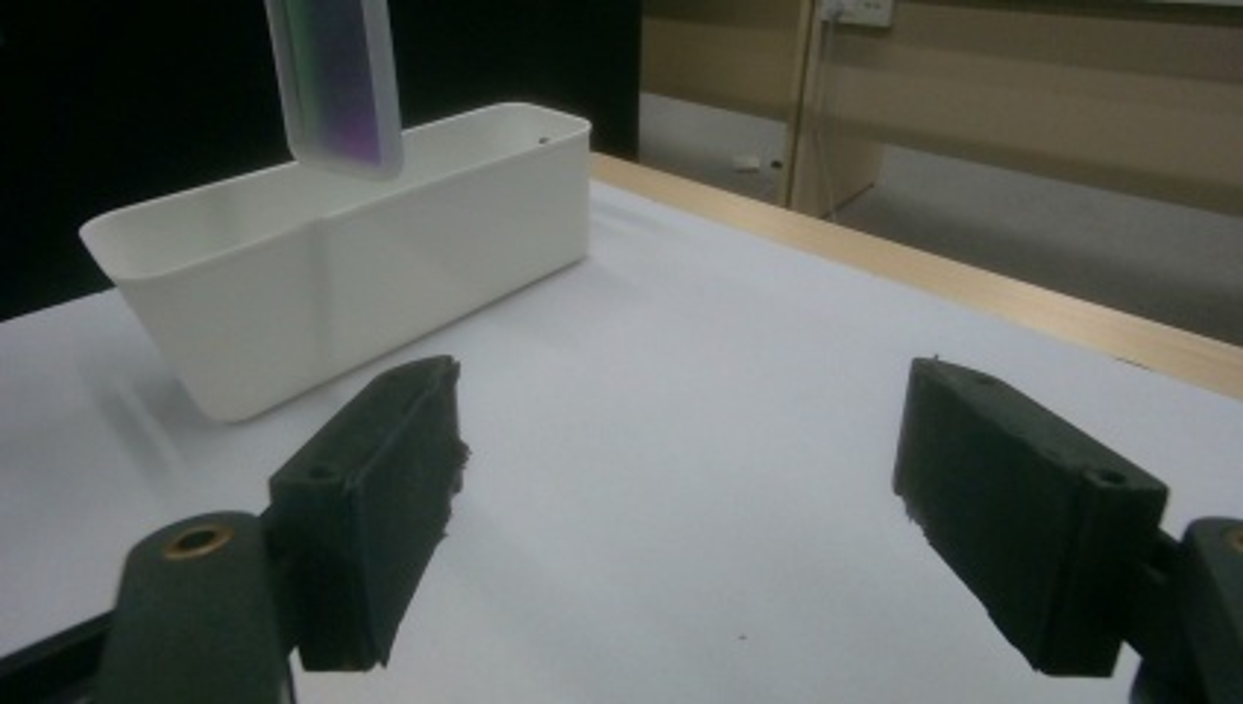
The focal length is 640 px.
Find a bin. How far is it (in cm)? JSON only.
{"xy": [353, 280], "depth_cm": 33.5}
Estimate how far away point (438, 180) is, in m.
0.347
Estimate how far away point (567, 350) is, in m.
0.376
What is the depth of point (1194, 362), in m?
0.378
